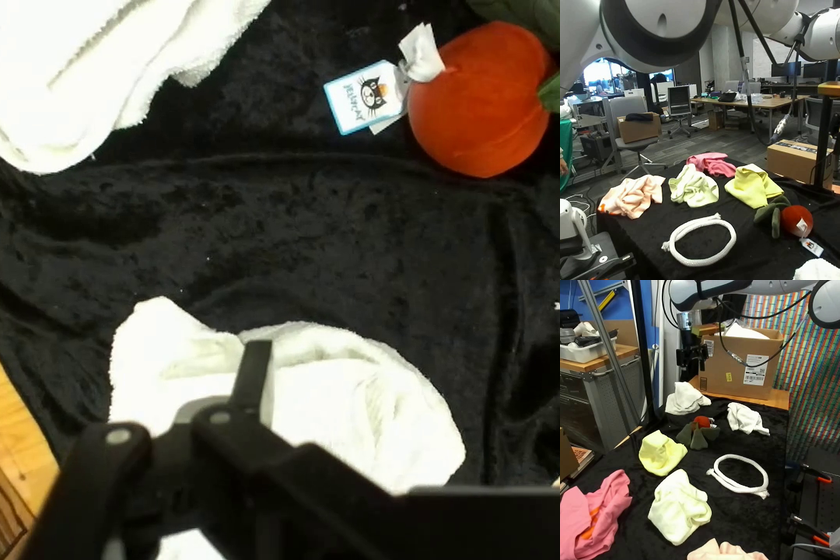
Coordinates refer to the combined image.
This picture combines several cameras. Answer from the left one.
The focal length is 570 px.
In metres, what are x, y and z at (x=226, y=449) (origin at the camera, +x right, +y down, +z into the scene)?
(-0.010, 0.031, 0.105)

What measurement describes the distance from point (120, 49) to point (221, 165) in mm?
85

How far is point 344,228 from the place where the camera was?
359mm

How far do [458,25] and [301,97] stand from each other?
10.4 cm

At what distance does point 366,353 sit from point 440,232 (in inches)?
3.53

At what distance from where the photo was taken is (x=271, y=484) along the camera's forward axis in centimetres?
9.0

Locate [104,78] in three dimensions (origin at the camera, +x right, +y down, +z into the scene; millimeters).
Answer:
(-93, -108, 314)

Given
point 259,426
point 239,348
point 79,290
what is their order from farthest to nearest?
point 79,290 > point 239,348 > point 259,426

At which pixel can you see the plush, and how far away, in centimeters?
(477, 102), 27.9 centimeters

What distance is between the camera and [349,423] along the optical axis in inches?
12.63

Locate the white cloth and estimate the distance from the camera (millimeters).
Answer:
(365, 420), 340 millimeters

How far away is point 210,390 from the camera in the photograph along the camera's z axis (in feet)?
1.054

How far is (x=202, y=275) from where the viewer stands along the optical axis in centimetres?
36.9

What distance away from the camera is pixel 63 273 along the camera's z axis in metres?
0.375

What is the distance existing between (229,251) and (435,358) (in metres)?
0.151

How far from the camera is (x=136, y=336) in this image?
0.359 m

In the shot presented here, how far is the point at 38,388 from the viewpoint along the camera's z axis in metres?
0.389

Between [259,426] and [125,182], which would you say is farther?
[125,182]

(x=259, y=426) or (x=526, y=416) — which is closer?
(x=259, y=426)
